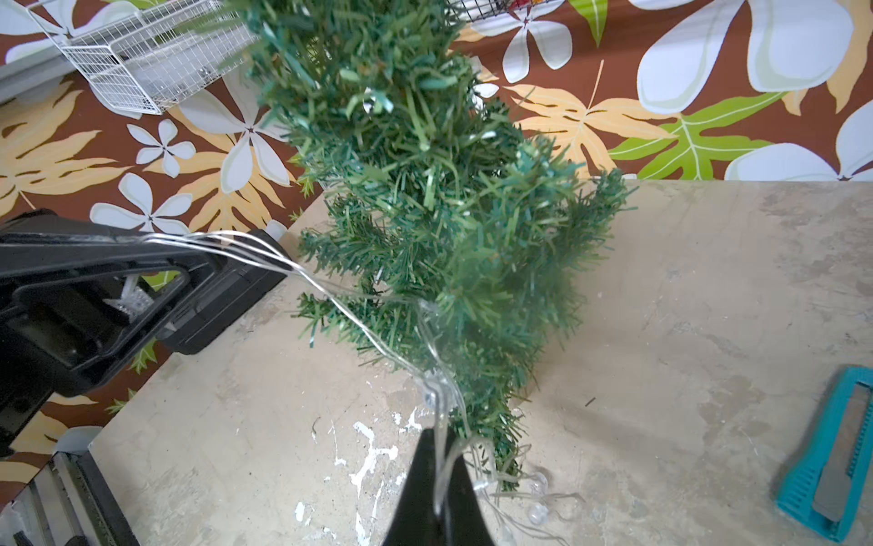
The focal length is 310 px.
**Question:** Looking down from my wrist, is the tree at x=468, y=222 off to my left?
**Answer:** Nope

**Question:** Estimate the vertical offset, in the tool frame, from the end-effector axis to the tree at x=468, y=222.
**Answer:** Up 4.4 centimetres

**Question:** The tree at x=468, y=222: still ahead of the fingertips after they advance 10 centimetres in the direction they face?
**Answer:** Nope

